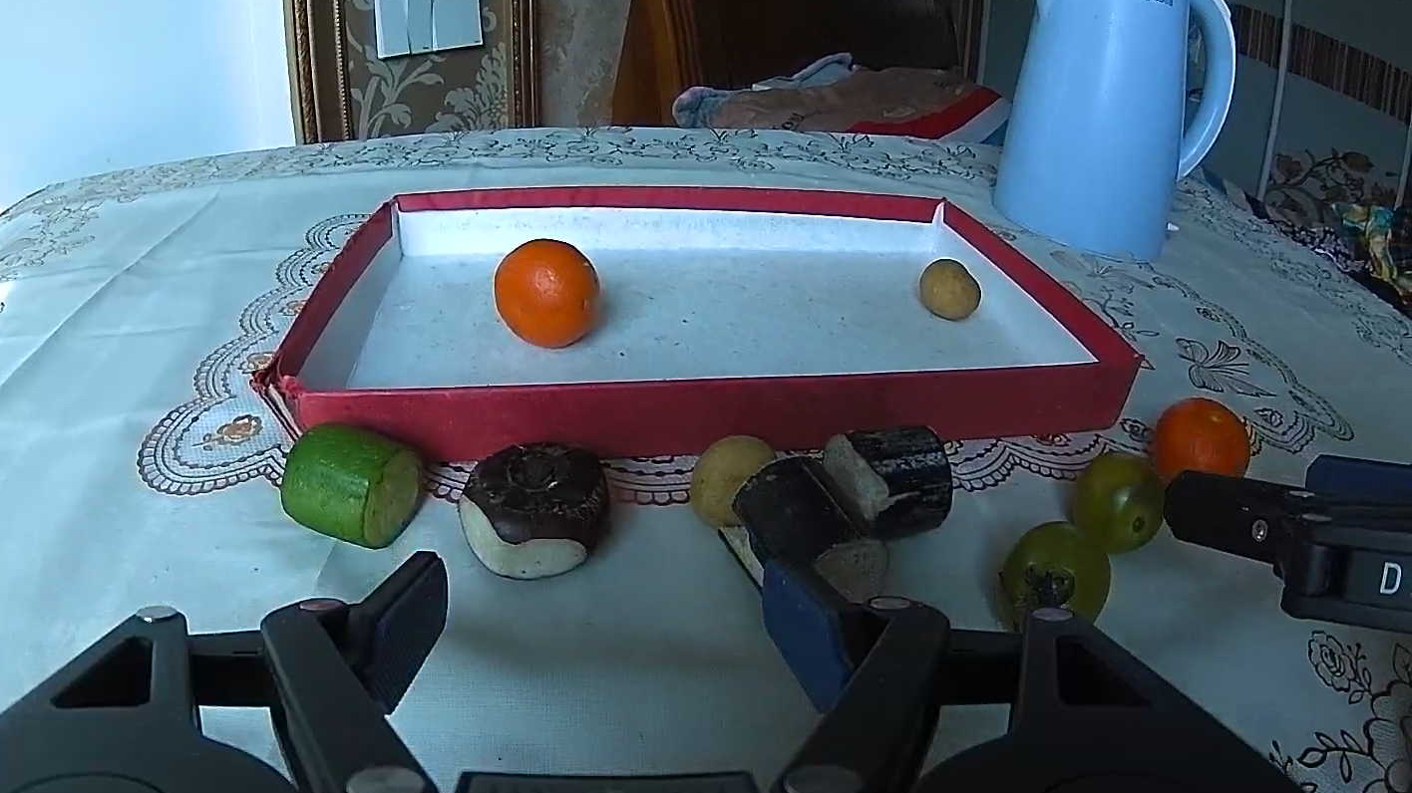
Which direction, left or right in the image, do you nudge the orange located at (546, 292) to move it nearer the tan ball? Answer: right
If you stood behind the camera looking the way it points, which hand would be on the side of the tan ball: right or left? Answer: right
